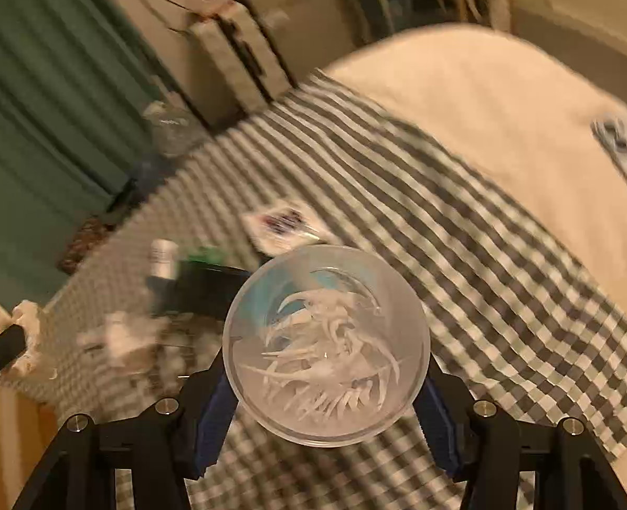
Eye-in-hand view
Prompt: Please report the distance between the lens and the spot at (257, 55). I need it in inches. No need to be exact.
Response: 52 inches, roughly.

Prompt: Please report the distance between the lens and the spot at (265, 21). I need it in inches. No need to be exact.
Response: 48 inches, roughly.

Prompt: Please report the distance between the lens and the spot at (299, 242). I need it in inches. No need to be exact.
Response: 11 inches, roughly.

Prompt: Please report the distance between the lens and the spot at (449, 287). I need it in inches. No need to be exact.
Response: 9 inches, roughly.

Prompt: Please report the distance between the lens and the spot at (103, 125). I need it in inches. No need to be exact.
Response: 61 inches, roughly.

